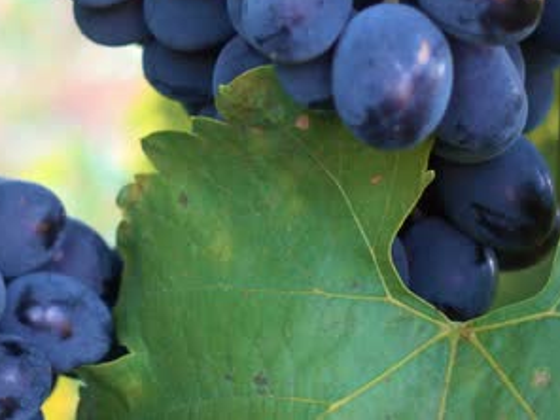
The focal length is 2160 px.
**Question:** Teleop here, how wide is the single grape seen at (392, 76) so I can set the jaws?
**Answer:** It measures about 0.017 meters.

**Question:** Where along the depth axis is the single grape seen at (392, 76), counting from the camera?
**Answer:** Around 0.315 meters.

